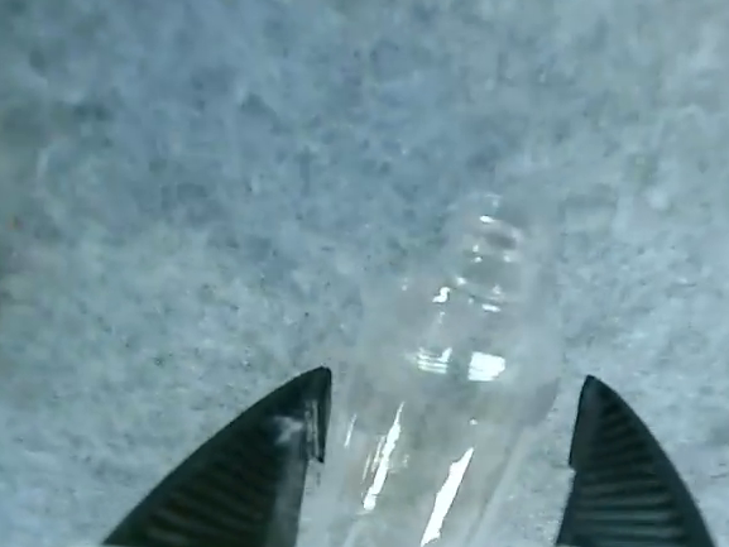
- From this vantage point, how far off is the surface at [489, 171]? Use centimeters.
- 11.6 cm.
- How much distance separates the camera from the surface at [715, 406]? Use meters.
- 0.137 m.
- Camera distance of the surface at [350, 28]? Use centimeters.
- 10.7 cm.
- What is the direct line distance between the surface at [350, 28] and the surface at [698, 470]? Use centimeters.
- 14.0 cm.
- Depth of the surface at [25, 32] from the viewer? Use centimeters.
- 11.6 cm.
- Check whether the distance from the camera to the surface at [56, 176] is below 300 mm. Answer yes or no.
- Yes.
